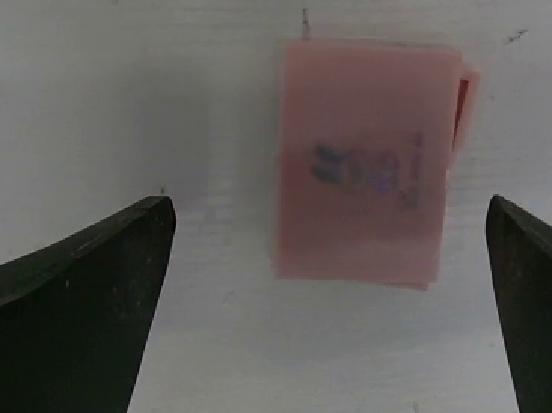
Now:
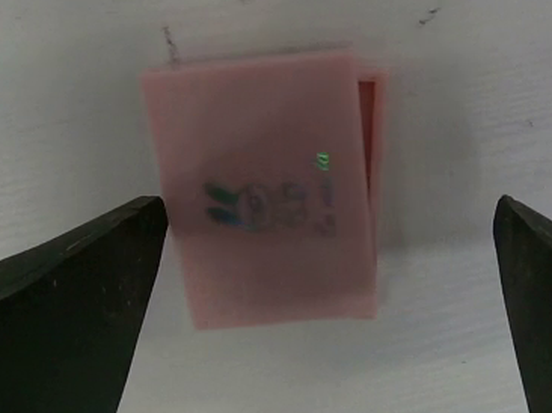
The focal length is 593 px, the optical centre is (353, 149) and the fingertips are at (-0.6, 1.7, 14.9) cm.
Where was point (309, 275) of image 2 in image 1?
[386, 239]
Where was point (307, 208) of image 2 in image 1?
[397, 178]
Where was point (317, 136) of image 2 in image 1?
[418, 117]
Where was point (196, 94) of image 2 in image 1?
[327, 66]
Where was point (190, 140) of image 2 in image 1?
[313, 105]
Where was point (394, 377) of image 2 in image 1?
[429, 351]
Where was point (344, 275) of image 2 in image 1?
[413, 244]
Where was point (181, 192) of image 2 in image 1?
[296, 149]
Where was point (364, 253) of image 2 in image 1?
[434, 227]
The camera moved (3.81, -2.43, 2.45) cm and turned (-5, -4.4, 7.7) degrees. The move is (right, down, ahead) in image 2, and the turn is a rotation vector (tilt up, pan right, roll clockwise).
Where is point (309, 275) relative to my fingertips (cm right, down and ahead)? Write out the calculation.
Match in image 1: (386, 239)
Lens distortion: small
With the camera's turn undone = (386, 239) rotated by (5, 4.4, -7.7) degrees = (440, 179)
Shift in x = 440 - 309 = 131 px
Pixels from centre = 440 - 353 = 87 px
Depth = (focal length · move right - pixels from centre · move ahead) / shift = (593 · 3.81 - 87 · 2.45) / 131 = (2259.33 - 213.15) / 131 = 2046.18 / 131 = 15.6 cm
Right of the camera = (x - centre x) · depth / focal length = (309 - 353) · 15.6 / 593 = -1.2 cm
Down from the camera = (y - centre y) · depth / focal length = (275 - 149) · 15.6 / 593 = 3.3 cm
From the fingertips = (right, down, depth) - fingertips = (-1.2, 3.3, 15.6) - (-0.6, 1.7, 14.9) = (-0.6, 1.6, 0.7) cm
Would the fingertips close on that exact spot? maybe
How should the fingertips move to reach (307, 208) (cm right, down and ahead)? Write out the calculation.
Match in image 1: (397, 178)
Lens distortion: small
With the camera's turn undone = (397, 178) rotated by (5, 4.4, -7.7) degrees = (443, 117)
Shift in x = 443 - 307 = 136 px
Pixels from centre = 443 - 353 = 90 px
Depth = (focal length · move right - pixels from centre · move ahead) / shift = (593 · 3.81 - 90 · 2.45) / 136 = (2259.33 - 220.5) / 136 = 2038.83 / 136 = 15.0 cm
Right of the camera = (x - centre x) · depth / focal length = (307 - 353) · 15.0 / 593 = -1.2 cm
Down from the camera = (y - centre y) · depth / focal length = (208 - 149) · 15.0 / 593 = 1.5 cm
From the fingertips = (right, down, depth) - fingertips = (-1.2, 1.5, 15.0) - (-0.6, 1.7, 14.9) = (-0.6, -0.2, 0.1) cm
Would the fingertips close on that exact spot? yes
